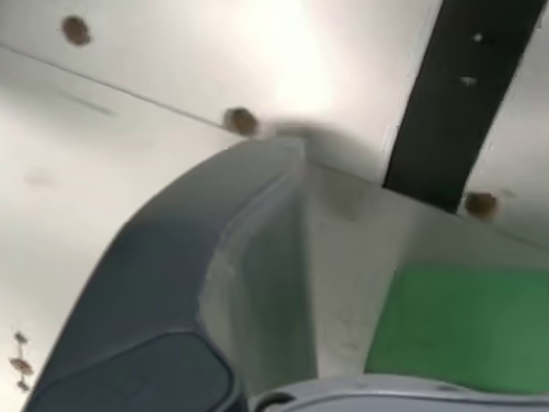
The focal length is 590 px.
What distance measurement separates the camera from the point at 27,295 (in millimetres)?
236

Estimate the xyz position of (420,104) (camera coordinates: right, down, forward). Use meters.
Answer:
(0.034, -0.023, 0.135)

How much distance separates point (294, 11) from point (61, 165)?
9.6cm

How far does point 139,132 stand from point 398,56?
7.8 centimetres

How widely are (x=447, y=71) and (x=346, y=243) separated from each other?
0.188 feet

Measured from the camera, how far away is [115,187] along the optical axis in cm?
18.5

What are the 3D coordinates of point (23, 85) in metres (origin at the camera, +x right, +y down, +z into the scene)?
(-0.074, -0.036, 0.176)

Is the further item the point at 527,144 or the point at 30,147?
the point at 30,147

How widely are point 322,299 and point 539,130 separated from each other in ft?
0.267

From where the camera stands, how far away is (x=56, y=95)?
0.569 feet

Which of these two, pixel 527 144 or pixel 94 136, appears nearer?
pixel 527 144

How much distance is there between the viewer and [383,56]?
0.434 ft

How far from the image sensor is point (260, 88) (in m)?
0.148

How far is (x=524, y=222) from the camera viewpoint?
0.466 ft

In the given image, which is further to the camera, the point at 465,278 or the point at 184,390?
the point at 465,278

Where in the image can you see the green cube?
(466,325)

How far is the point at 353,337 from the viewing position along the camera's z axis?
0.605ft

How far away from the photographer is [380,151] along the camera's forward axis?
0.478ft

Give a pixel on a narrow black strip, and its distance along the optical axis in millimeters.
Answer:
(495, 15), 119 millimeters
